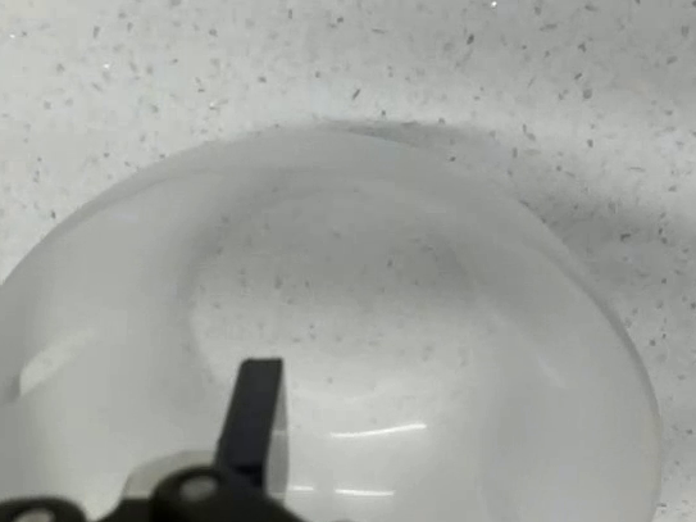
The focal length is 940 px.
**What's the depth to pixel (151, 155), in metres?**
It's about 0.319 m away.

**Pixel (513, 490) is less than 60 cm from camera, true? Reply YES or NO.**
YES

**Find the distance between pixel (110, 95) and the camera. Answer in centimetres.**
Around 30.9 cm.

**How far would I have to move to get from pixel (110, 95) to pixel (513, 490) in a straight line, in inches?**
About 7.7 in.

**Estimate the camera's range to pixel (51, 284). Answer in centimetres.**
About 25.9 cm from the camera.

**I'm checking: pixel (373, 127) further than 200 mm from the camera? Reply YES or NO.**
YES

